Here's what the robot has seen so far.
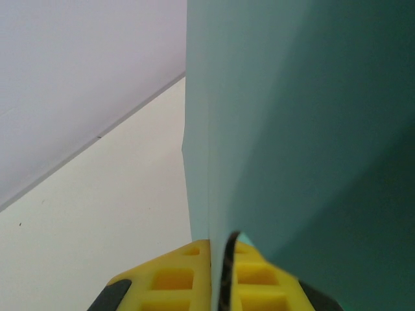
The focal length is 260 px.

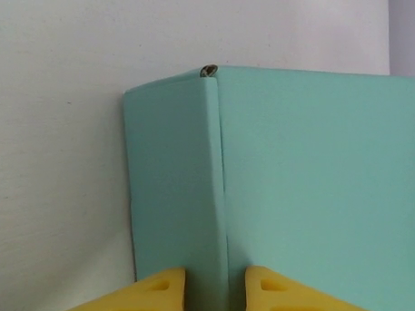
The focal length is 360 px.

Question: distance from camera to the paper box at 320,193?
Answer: 100 mm

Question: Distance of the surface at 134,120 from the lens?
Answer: 99 mm

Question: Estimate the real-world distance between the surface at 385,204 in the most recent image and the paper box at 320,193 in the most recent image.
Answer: 37 mm

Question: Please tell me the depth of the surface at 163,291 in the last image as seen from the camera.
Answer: 77 mm

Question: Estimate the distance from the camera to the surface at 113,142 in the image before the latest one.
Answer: 486 mm

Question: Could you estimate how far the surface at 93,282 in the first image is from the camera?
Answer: 320 mm

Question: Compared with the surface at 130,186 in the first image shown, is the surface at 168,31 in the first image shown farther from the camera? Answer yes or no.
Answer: yes

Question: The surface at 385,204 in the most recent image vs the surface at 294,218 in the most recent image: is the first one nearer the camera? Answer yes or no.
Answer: no

